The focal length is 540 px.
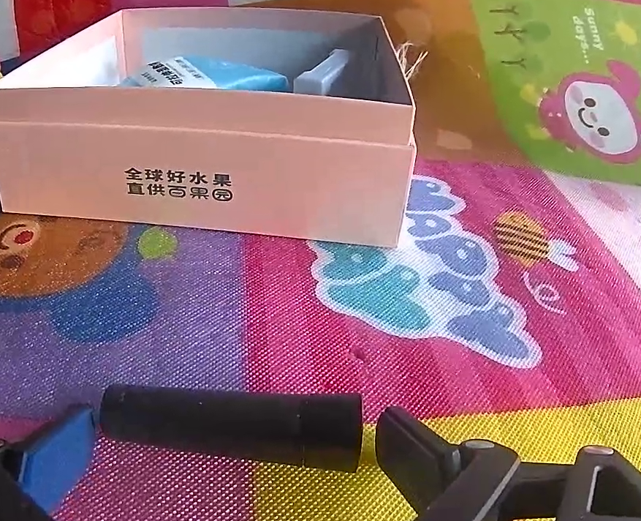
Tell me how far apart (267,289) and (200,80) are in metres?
0.138

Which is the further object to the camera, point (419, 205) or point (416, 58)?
point (416, 58)

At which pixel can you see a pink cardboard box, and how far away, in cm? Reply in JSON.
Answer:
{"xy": [204, 173], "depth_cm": 22.7}

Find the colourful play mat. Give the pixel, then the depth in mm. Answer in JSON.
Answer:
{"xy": [482, 319], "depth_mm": 215}

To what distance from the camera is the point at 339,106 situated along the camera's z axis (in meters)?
0.211

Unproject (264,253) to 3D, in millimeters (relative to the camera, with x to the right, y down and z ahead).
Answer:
(-24, -3, 237)

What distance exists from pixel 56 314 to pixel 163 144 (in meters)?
0.083

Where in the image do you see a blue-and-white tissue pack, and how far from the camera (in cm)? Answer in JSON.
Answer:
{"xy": [207, 74], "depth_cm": 29.3}

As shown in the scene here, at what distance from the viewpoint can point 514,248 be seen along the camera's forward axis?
26.2 centimetres

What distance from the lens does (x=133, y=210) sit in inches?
9.44

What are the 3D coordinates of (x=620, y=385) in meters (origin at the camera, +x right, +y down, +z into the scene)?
(0.122, 0.047, 0.191)

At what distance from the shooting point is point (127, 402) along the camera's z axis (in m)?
0.140

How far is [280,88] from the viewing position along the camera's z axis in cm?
31.3

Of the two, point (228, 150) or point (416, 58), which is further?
point (416, 58)

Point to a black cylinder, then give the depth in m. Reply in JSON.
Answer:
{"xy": [233, 426], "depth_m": 0.133}

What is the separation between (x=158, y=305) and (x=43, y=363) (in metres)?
0.051

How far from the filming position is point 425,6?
0.405 m

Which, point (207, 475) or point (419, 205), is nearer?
point (207, 475)

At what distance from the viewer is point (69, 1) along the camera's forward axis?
404mm

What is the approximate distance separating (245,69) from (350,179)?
128mm

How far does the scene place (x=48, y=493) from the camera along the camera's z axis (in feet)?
0.311
